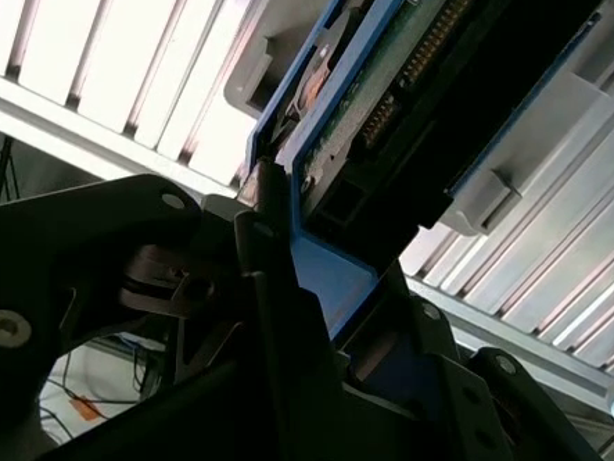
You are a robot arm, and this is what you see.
the surface at column 395, row 290 distance to camera	14 cm
nearer item, the surface at column 189, row 182 vs the surface at column 307, row 264	The surface at column 307, row 264
measured depth of the surface at column 86, row 96	35 cm
